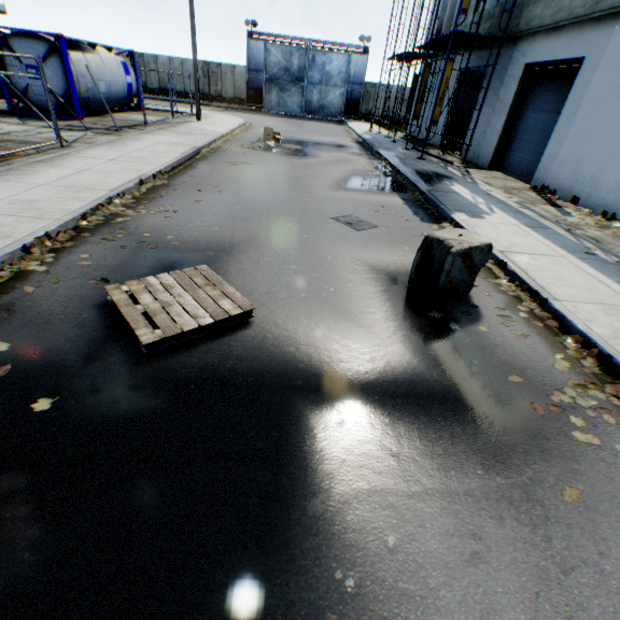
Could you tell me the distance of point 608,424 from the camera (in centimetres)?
333

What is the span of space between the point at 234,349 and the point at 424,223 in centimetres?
639

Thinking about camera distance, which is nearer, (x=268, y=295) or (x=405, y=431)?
(x=405, y=431)

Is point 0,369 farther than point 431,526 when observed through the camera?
Yes

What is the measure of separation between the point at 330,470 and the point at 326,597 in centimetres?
79

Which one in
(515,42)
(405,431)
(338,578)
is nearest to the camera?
(338,578)

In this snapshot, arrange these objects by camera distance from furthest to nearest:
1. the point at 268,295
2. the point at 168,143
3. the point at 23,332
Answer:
the point at 168,143 → the point at 268,295 → the point at 23,332

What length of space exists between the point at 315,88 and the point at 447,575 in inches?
1577

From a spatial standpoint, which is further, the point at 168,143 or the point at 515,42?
the point at 515,42

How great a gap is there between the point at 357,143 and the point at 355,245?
16553 millimetres

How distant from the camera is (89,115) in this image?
16966mm

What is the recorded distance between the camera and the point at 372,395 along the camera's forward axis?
3357 mm

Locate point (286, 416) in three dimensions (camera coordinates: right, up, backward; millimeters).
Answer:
(-205, -937, -3041)

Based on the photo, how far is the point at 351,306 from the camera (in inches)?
186

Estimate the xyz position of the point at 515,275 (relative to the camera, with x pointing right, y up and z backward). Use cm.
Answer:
(350, 60, -587)

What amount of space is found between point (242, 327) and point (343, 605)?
2752mm

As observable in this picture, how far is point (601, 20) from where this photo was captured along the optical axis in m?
10.3

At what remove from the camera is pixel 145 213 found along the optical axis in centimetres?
687

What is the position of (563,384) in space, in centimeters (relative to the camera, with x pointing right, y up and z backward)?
(277, -82, -376)

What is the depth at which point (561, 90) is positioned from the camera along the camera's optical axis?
12062mm

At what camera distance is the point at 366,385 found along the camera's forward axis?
346 centimetres

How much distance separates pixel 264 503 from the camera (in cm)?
239

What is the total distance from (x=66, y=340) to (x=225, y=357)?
1.65 metres
